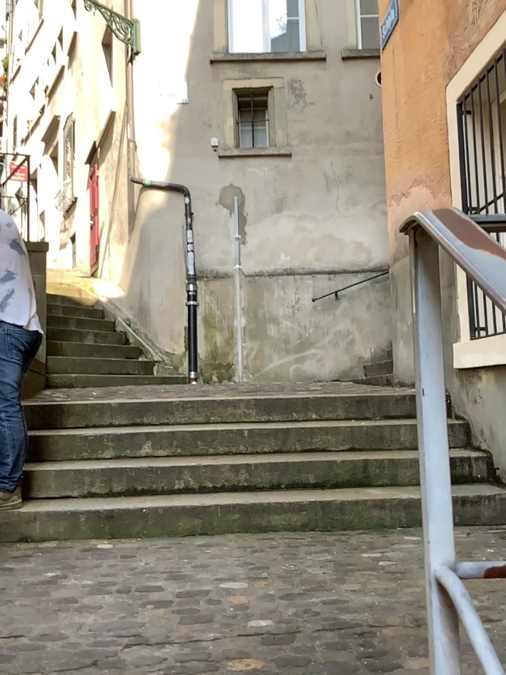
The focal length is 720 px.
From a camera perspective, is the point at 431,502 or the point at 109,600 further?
the point at 109,600

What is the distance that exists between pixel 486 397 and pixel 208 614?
215 centimetres

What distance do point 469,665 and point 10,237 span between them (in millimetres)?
2846

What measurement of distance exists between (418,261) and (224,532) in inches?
105

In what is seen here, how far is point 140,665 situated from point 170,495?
1.87m

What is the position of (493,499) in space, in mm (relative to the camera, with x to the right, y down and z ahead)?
(1183, 795, 3598)

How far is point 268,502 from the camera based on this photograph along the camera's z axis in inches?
142

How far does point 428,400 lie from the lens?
949mm

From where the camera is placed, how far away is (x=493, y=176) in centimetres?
406

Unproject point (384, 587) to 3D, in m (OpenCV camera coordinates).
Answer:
(0.44, 0.84, 2.47)

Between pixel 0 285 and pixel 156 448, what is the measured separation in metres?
1.28

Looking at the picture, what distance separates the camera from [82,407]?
4.38 m

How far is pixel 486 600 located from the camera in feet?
7.53

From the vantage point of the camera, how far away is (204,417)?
4.41 meters

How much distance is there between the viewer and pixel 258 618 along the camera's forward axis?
7.19ft

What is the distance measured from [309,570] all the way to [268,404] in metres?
1.86

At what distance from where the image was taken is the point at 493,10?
11.8ft

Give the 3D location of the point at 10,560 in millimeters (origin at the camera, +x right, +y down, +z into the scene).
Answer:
(-978, 899, 2984)

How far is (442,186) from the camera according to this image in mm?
4658
